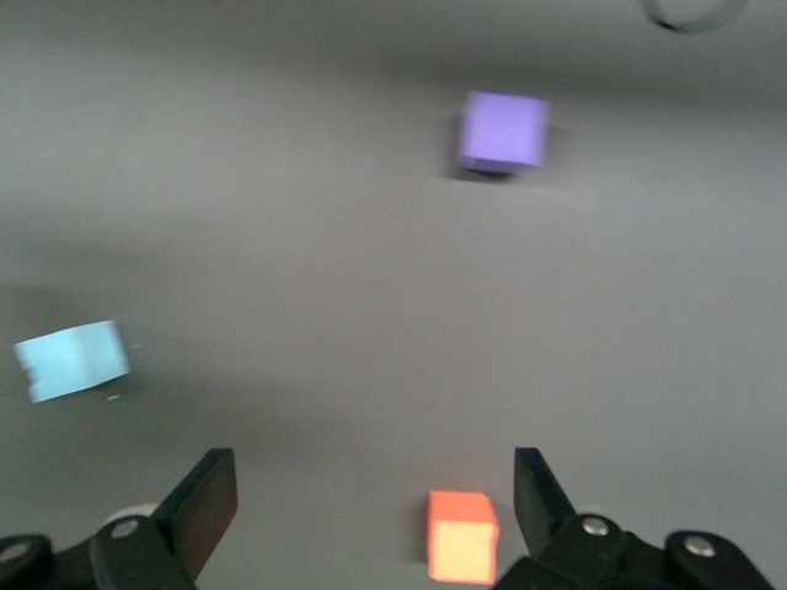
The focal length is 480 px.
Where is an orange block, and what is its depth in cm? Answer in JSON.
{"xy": [464, 536], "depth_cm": 47.7}
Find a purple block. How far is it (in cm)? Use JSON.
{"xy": [503, 132], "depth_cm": 43.3}
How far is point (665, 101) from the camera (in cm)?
48.8
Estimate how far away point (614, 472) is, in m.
0.525
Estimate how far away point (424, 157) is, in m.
0.498
